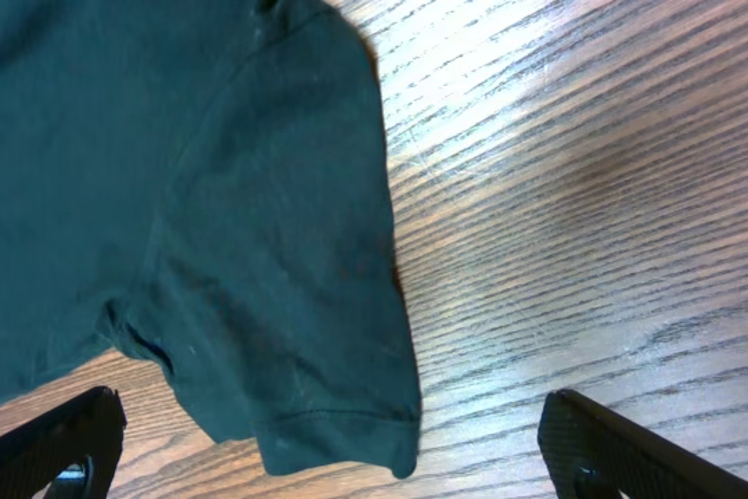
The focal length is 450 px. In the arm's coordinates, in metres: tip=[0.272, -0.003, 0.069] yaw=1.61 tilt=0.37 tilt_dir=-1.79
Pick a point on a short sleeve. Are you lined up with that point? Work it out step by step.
Short sleeve: at (309, 333)
Going straight down, the gripper lands at: (408, 276)
Error right in the picture ≈ -0.038 m
Error up in the picture ≈ -0.031 m
Picture right, in the arm's axes = (cos(yaw), sin(yaw)) = (cos(1.61), sin(1.61)) = (-0.039, 0.999)
Picture up, in the arm's axes = (-sin(yaw), cos(yaw)) = (-0.999, -0.039)
Move = error right × picture right + error up × picture up = -0.038 × (-0.039, 0.999) + (-0.031) × (-0.999, -0.039) = (0.032, -0.037) m
Goal = tip + move = (0.272, -0.003) + (0.032, -0.037) = (0.304, -0.040) m
Length of the move = √(0.032² + (-0.037)²) = 0.049 m
Lined up (within 0.02 m)? 0.049 ≥ 0.02, so no
